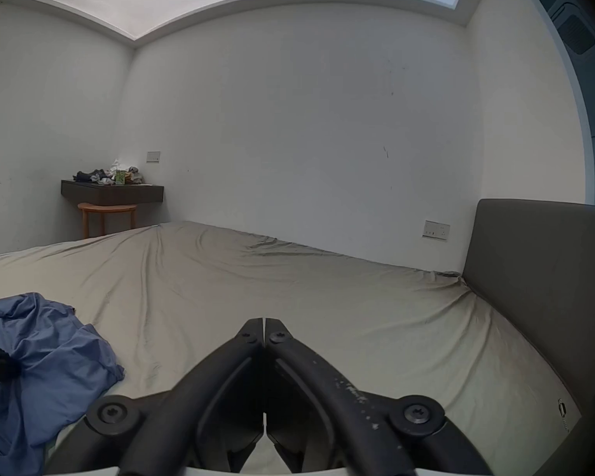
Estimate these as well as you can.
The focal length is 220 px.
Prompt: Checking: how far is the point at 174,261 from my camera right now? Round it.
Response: Roughly 79 cm from the viewpoint.

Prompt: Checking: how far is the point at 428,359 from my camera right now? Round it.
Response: Roughly 46 cm from the viewpoint.

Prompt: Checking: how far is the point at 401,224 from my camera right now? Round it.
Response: Roughly 124 cm from the viewpoint.

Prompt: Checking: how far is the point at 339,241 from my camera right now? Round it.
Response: Roughly 134 cm from the viewpoint.

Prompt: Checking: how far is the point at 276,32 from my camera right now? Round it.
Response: Roughly 115 cm from the viewpoint.

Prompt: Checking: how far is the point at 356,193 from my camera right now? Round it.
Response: Roughly 127 cm from the viewpoint.

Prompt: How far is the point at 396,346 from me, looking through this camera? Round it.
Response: Close to 51 cm.

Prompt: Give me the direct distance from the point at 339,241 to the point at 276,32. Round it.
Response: It comes to 159 cm.

